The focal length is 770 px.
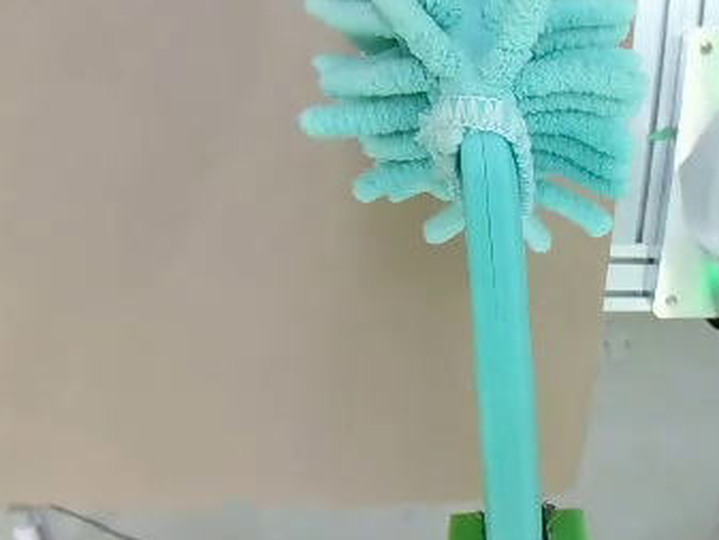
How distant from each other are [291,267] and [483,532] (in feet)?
1.080

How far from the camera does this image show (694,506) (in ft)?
4.886

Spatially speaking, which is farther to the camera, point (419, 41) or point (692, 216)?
point (692, 216)

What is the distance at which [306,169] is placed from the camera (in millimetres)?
429

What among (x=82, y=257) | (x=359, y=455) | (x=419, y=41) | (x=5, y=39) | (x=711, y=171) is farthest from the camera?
(x=711, y=171)

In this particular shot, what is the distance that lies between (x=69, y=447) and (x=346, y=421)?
18.7cm

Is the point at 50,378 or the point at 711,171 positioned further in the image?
the point at 711,171

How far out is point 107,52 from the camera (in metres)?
0.404

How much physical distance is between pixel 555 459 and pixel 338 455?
146 millimetres

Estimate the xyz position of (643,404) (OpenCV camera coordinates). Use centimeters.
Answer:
(54.6, 25.7, 140.9)

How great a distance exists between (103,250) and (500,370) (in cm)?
36.3

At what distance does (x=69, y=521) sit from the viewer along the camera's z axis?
1568 mm

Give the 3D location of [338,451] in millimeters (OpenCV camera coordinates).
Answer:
(-15, 115, 487)

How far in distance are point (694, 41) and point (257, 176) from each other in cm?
34.2

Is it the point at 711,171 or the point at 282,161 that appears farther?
the point at 711,171

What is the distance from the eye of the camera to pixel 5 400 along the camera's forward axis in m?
0.470

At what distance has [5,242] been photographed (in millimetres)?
437

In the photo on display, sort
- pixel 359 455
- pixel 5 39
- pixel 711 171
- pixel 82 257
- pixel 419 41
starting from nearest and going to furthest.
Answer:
pixel 419 41
pixel 5 39
pixel 82 257
pixel 359 455
pixel 711 171

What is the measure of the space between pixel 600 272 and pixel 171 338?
10.32 inches

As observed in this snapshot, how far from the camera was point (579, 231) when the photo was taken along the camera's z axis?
446 millimetres

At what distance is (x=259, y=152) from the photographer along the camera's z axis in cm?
42.5

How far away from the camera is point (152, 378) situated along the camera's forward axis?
467 mm

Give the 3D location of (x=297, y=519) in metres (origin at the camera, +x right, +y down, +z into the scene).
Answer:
(-0.139, 0.521, 1.571)
